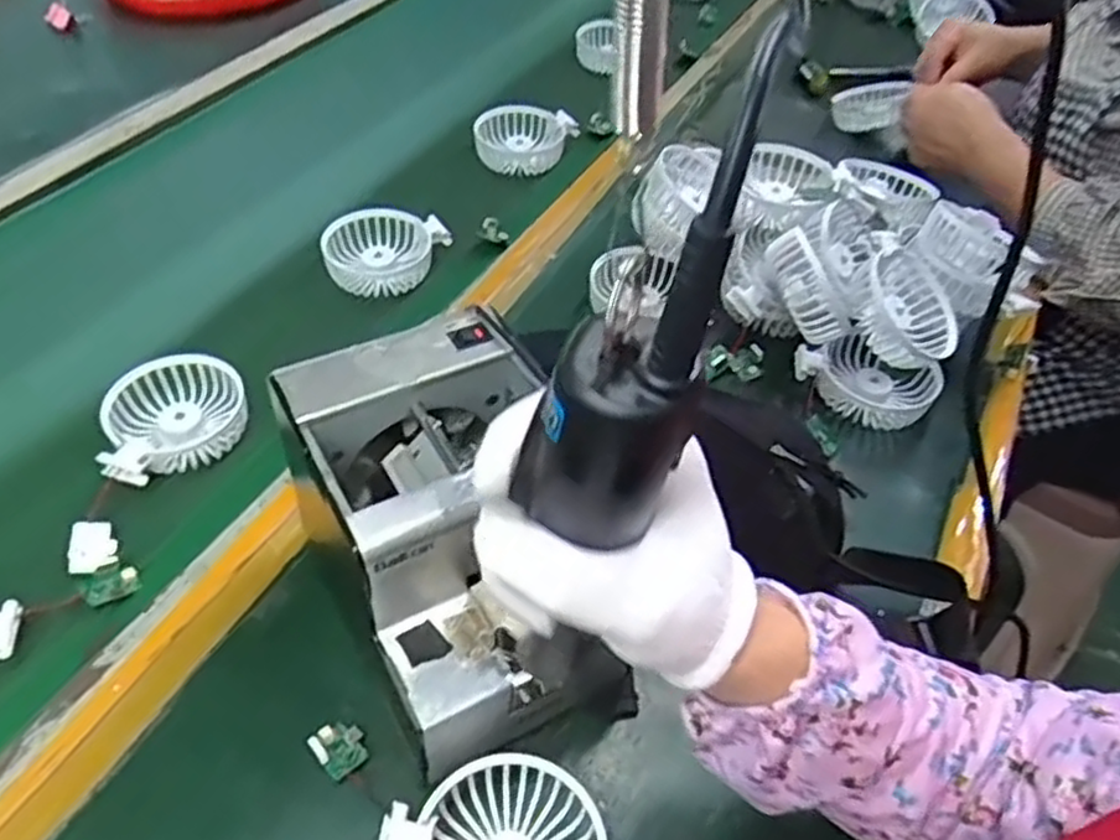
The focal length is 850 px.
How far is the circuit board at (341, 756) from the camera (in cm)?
44.2
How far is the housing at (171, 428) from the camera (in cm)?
57.7
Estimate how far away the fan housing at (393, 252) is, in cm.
71.5
